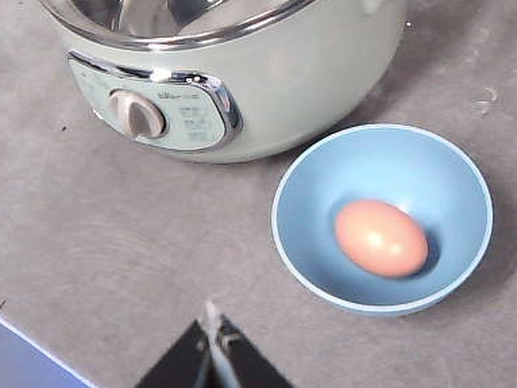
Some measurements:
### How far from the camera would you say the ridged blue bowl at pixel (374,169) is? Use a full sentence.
The ridged blue bowl at pixel (374,169) is at a depth of 39.0 centimeters.

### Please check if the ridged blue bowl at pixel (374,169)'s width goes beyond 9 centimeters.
Yep

